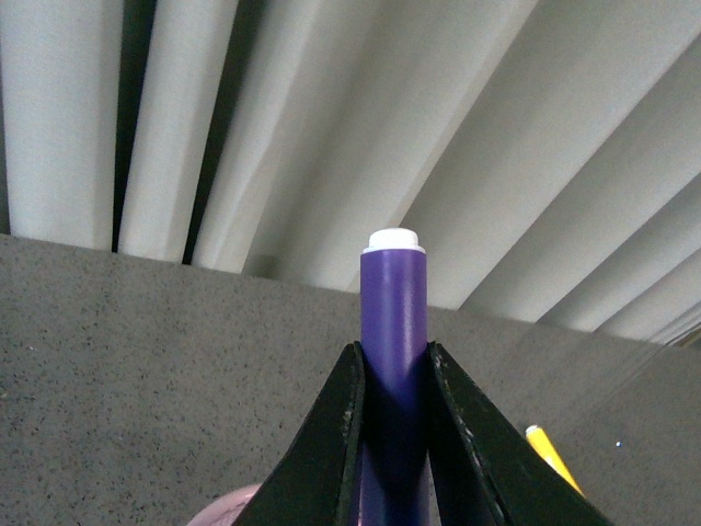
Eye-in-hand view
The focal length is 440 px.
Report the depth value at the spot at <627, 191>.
I'd estimate 17.9 in.
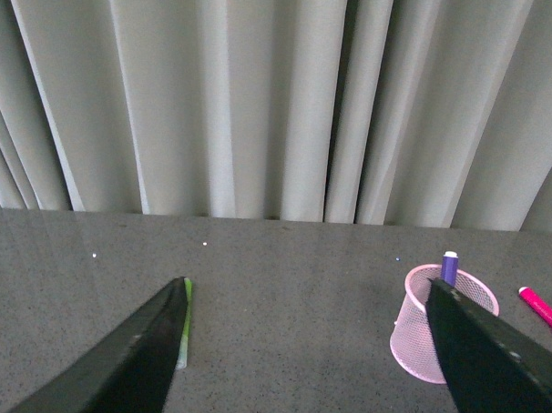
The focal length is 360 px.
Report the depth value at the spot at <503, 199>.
I'd estimate 26.4 in.
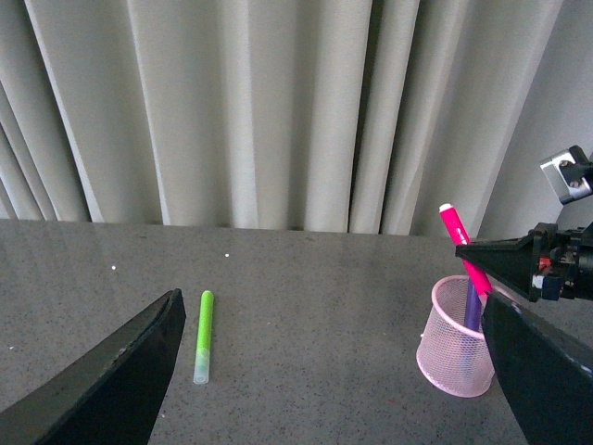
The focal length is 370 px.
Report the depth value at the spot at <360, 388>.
I'd estimate 15.4 in.
